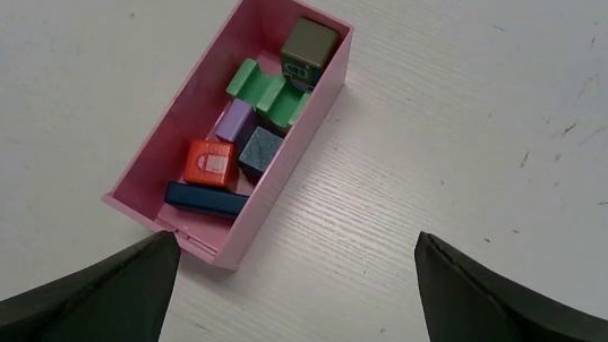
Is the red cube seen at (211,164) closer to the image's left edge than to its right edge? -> Yes.
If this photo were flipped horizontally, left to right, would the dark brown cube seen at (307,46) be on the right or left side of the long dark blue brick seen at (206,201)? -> Left.
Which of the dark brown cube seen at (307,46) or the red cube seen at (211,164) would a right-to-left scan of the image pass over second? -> The red cube.
